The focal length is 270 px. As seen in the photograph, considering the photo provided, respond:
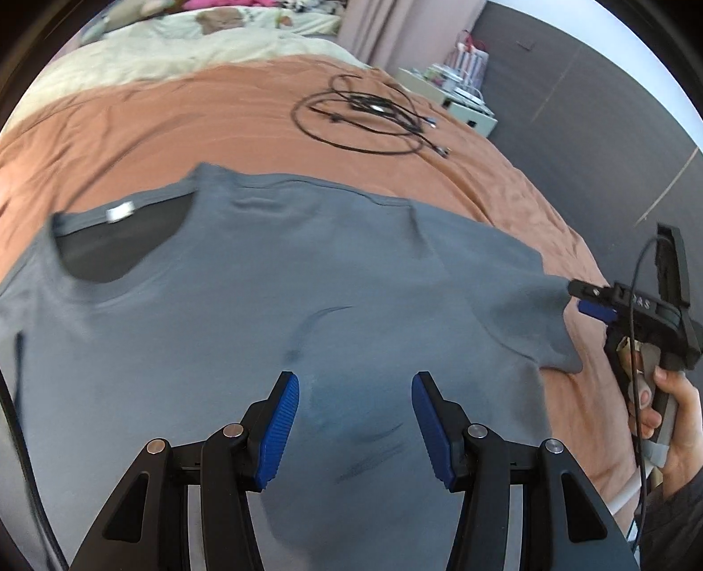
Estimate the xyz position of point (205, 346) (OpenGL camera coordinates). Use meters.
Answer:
(-0.088, -0.035, -0.144)

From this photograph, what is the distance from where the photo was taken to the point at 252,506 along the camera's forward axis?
10.0 centimetres

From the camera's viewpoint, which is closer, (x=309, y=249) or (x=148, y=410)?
(x=148, y=410)

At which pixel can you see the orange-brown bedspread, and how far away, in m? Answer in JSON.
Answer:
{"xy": [173, 127], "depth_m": 0.253}

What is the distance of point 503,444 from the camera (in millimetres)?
60

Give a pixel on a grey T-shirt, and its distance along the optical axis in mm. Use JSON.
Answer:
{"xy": [280, 309], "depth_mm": 172}

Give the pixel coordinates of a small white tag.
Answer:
(119, 213)

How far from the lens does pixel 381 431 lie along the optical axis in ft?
0.471

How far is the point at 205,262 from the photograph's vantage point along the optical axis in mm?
175

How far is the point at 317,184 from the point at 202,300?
0.156 metres

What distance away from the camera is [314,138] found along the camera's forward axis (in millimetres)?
306

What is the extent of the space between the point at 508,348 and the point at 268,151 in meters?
0.309

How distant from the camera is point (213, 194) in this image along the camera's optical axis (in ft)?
0.675

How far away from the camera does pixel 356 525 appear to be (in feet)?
0.343

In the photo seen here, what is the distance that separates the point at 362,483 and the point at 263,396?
0.074 m

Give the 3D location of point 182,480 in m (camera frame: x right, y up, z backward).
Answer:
(-0.051, -0.057, -0.054)

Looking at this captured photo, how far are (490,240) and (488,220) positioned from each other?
0.162 feet

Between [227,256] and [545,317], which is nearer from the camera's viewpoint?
[227,256]

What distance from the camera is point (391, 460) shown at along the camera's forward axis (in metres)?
0.134

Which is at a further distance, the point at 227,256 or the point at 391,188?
the point at 391,188
